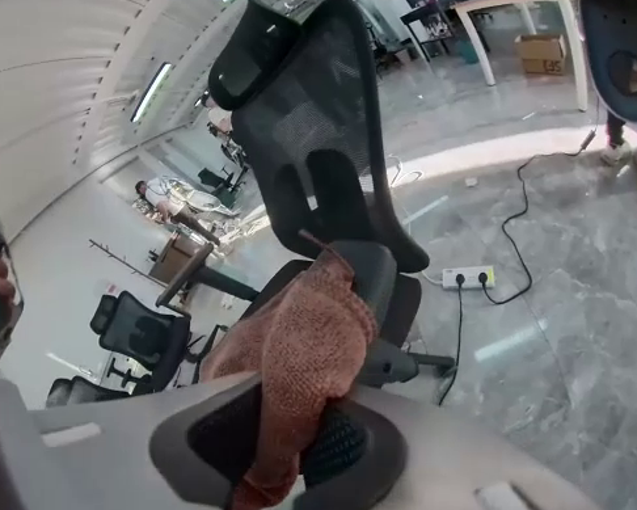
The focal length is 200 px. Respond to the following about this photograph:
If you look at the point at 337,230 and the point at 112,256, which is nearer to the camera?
the point at 337,230

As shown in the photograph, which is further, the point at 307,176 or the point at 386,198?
the point at 307,176

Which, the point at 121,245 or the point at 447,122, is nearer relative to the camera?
the point at 447,122

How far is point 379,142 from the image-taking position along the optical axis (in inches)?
13.33

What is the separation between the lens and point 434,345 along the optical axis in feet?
2.133

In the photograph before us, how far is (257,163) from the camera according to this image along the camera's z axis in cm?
55.5

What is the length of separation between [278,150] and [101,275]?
2981 millimetres

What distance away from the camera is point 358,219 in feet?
1.421

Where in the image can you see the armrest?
(383, 273)

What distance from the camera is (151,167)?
142.31 inches

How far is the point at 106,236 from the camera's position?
205.3 cm

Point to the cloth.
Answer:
(306, 338)

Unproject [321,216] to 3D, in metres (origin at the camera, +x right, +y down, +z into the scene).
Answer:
(0.009, -0.096, 0.503)

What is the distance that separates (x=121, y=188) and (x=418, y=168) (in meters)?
4.799

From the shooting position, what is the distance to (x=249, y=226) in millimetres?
2836

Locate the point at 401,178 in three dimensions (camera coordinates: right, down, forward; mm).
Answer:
(584, -529, 1335)

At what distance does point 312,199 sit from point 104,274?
9.973 feet

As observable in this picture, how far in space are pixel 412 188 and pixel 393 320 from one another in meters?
1.099

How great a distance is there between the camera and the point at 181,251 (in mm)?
2773
